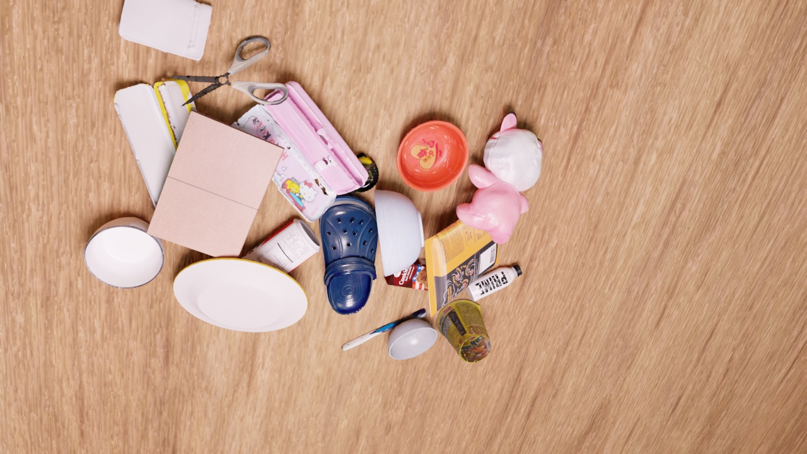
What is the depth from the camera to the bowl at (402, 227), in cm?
99.5
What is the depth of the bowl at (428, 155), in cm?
100.7
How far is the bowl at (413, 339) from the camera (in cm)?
117.7
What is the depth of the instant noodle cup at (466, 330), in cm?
117.7
